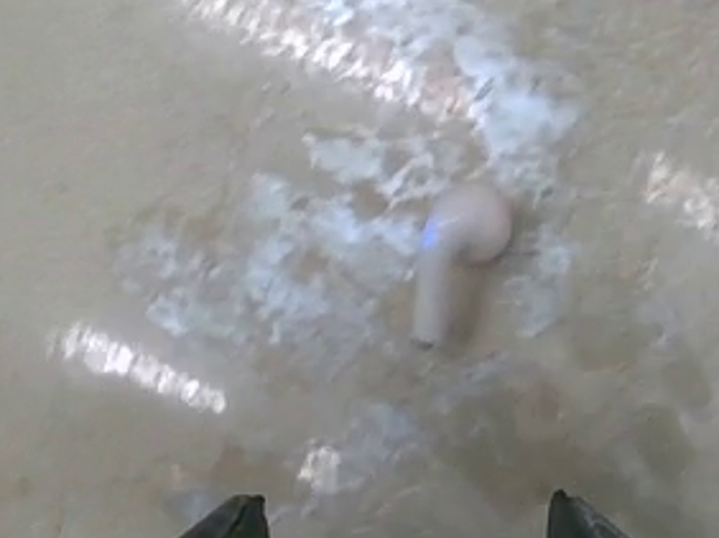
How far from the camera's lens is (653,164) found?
0.185 m

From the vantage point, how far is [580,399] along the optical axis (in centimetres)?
18.7

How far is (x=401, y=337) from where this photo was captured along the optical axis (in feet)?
0.648

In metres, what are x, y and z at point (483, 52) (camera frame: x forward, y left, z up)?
(0.196, -0.024, 0.041)

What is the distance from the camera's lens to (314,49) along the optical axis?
206mm

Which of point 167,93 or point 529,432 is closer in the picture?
point 529,432

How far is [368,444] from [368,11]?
0.085 metres

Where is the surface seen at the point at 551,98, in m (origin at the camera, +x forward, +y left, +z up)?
(0.192, -0.036, 0.031)

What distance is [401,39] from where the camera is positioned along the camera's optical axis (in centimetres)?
20.1

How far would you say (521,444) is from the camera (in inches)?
7.46

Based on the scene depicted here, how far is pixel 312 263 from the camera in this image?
204 mm

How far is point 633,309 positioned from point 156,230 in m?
0.099

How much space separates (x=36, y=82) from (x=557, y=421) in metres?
0.131

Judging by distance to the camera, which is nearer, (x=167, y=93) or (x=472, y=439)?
(x=472, y=439)

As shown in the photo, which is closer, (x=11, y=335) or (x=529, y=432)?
(x=529, y=432)

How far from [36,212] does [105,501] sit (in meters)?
0.064

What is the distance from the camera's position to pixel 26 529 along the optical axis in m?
0.220

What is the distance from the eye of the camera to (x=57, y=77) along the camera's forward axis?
0.223 m

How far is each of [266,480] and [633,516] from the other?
7.4 centimetres

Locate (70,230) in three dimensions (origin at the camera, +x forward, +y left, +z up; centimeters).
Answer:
(22.0, 6.2, 0.8)
